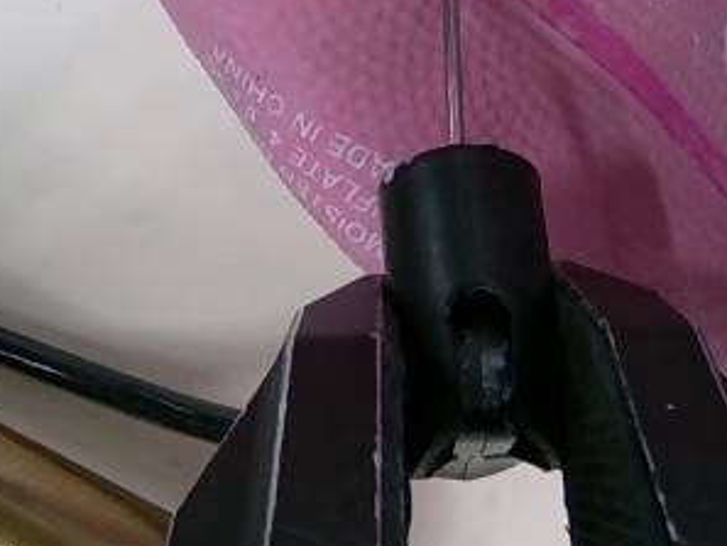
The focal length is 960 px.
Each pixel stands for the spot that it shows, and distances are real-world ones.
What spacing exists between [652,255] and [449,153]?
1.16 inches

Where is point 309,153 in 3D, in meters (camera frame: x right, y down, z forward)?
(-0.007, -0.016, 0.126)

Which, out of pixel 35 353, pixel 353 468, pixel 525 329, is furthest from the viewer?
pixel 35 353

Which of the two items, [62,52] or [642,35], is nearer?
[642,35]

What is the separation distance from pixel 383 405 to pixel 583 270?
34mm

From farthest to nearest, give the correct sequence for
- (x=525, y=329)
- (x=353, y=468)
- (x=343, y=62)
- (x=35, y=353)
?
1. (x=35, y=353)
2. (x=343, y=62)
3. (x=525, y=329)
4. (x=353, y=468)

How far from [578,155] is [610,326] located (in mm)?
40

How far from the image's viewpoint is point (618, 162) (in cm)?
11.5

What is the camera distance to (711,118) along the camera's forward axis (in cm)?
10.1

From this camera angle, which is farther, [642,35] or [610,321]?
[642,35]

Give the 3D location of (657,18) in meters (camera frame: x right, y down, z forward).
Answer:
(0.034, -0.029, 0.110)

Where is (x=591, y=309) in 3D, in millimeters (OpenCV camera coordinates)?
(20, 3, 87)

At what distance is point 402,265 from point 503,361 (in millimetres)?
15

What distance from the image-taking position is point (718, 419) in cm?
7.2

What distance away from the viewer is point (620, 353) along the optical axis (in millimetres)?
79

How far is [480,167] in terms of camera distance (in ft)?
0.323

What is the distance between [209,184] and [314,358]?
12.4cm

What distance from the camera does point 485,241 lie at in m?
0.094

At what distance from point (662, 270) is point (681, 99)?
0.065ft

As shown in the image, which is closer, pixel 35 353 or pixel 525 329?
pixel 525 329

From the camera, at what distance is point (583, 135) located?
117 millimetres

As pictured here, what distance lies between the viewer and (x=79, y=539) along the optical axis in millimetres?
176

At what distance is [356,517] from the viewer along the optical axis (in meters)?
0.065
